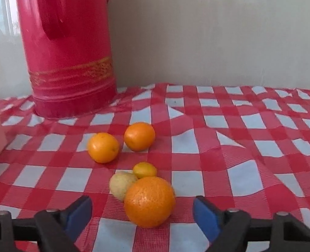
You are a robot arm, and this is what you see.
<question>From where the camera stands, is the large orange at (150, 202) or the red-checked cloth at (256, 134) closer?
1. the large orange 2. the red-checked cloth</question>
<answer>1.</answer>
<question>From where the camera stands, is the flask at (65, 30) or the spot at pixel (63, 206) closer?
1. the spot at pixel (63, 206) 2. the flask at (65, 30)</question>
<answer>1.</answer>
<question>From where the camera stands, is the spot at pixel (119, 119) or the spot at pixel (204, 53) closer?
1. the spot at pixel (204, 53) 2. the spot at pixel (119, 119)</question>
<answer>2.</answer>
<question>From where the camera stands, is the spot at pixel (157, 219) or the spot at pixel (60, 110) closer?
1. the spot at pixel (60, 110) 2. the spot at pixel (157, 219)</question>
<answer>2.</answer>
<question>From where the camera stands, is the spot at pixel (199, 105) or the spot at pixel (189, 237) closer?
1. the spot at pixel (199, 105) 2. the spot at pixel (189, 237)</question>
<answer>2.</answer>
